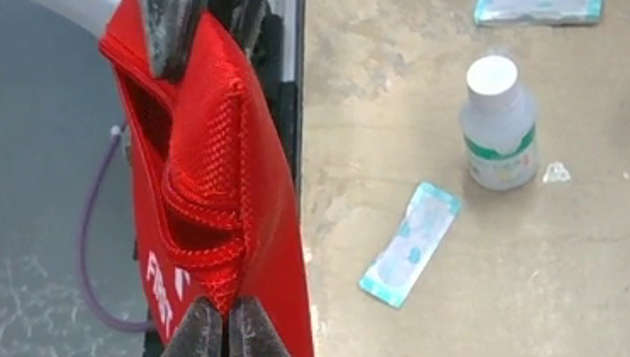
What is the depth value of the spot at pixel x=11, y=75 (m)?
about 0.705m

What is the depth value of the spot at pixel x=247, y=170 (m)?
about 0.128m

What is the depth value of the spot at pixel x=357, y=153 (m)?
about 0.564m

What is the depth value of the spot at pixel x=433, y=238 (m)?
about 0.512m

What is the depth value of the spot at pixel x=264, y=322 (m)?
about 0.123m

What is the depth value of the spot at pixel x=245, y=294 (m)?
about 0.138m

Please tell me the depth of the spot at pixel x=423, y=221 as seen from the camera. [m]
about 0.517m

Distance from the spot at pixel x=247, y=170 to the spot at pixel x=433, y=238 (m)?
about 0.396m

